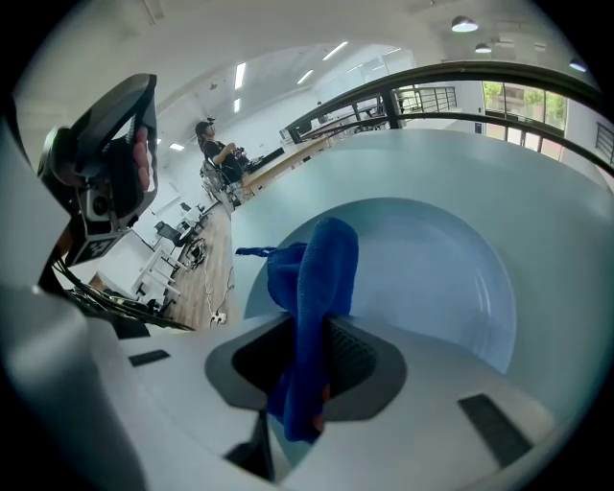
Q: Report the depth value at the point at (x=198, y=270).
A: 212.7 centimetres
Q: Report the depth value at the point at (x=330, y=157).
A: 50.1 centimetres
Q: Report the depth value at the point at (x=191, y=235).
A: 323.3 centimetres
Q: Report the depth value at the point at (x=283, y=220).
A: 30.3 centimetres
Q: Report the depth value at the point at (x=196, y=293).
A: 168.7 centimetres
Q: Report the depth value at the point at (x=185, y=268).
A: 236.6 centimetres
